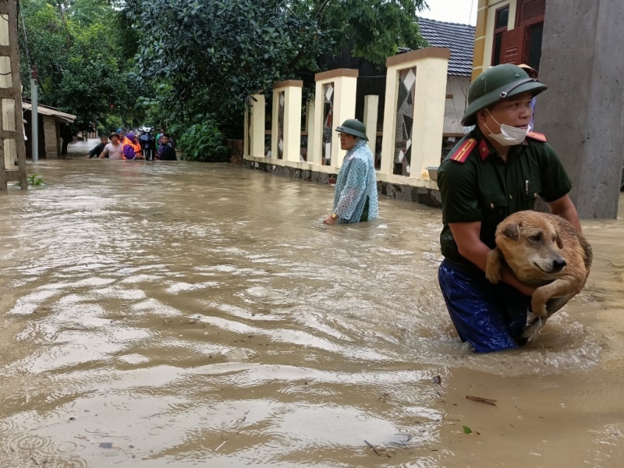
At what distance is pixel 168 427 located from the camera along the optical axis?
7.33 feet

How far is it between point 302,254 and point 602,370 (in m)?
2.97

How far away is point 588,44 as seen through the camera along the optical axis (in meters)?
6.97

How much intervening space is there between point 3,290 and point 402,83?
7505 millimetres

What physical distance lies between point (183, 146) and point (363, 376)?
2103 centimetres

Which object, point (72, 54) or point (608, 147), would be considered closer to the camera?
point (608, 147)

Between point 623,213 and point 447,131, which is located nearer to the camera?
point 623,213

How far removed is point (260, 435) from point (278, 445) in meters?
0.09

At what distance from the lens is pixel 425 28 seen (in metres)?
21.8

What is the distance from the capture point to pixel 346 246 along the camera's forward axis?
594 centimetres

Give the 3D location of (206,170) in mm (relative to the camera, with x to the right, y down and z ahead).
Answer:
(-2814, -1692, 16662)

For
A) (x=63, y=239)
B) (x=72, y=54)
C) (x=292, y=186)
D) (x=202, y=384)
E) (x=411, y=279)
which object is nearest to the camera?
(x=202, y=384)

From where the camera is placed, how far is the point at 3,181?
31.5 ft

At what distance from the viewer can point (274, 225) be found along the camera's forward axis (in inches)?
278

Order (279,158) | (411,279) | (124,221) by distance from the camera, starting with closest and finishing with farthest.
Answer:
1. (411,279)
2. (124,221)
3. (279,158)

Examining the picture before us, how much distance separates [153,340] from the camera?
313 cm

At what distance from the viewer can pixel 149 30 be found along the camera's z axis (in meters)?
16.6

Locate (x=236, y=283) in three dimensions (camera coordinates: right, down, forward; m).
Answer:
(-0.52, 0.34, 4.36)

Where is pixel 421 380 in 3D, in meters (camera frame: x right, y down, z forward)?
(0.47, 0.63, 2.74)

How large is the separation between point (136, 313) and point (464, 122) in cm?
208

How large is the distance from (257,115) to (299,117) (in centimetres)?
295

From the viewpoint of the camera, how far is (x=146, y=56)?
56.8 ft

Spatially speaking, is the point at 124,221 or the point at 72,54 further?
the point at 72,54
